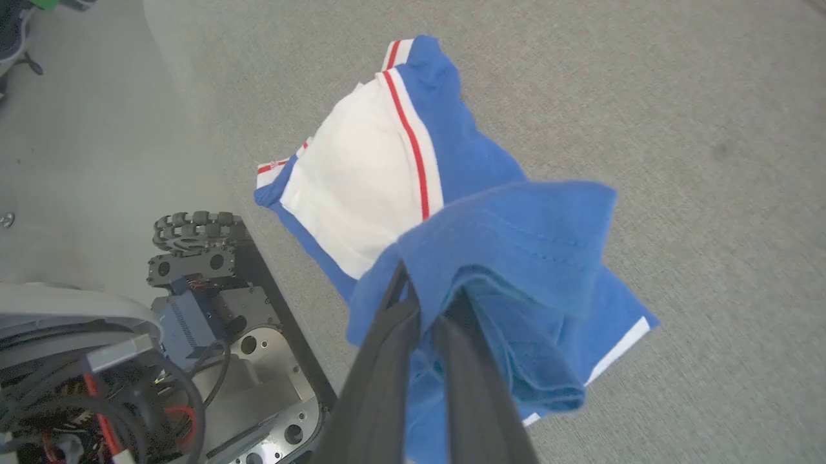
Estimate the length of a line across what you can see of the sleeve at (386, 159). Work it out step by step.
Real size ≈ 16.3 cm
Edge pixels: (287, 227), (466, 105)
Apparent size = √((466 - 287)² + (227 - 105)²) = 217 px
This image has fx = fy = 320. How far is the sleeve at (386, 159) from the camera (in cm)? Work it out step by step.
Depth = focal length · real size / apparent size = 320 · 16.3 / 217 = 24.0 cm
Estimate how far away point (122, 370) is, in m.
0.249
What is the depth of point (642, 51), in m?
0.229
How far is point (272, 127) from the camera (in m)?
0.282
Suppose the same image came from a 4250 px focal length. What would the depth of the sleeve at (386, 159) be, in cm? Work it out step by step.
Depth = focal length · real size / apparent size = 4250 · 16.3 / 217 = 319.2 cm
